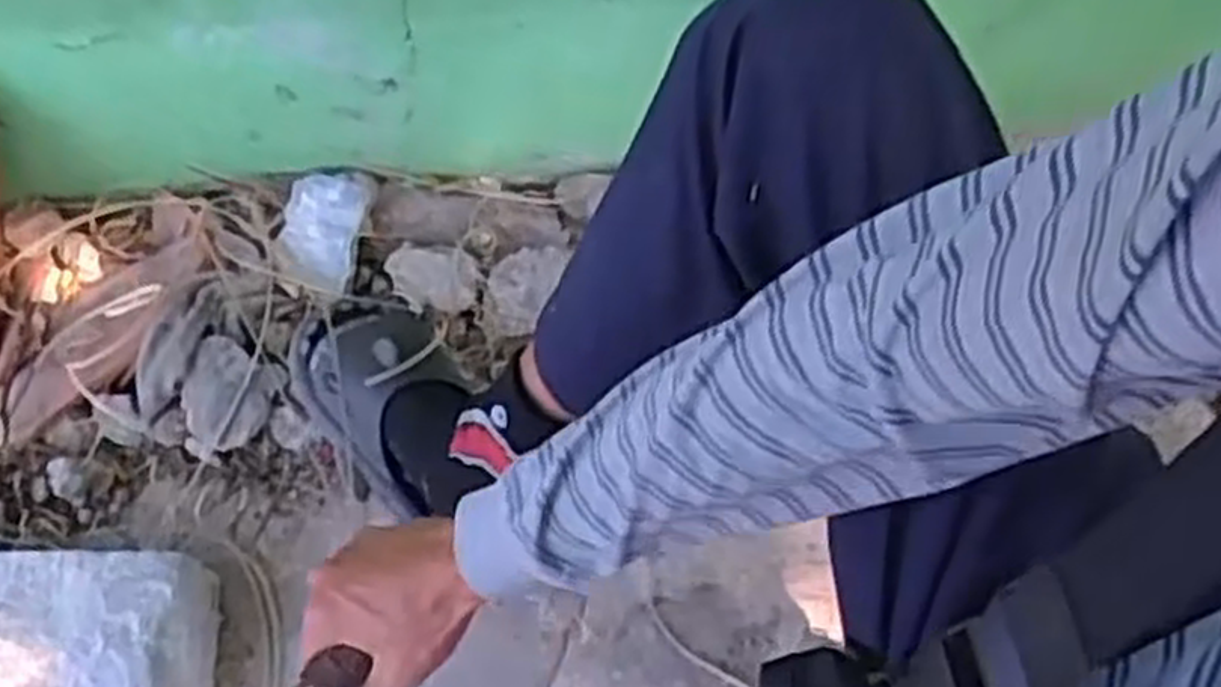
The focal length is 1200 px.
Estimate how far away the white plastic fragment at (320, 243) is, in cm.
106.9
